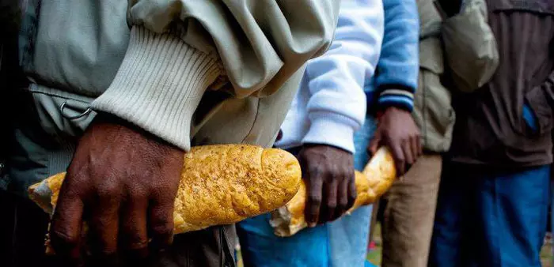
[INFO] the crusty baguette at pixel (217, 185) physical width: 80 mm.
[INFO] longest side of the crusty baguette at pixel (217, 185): 280 mm.
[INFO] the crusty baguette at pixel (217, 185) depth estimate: 871 mm.
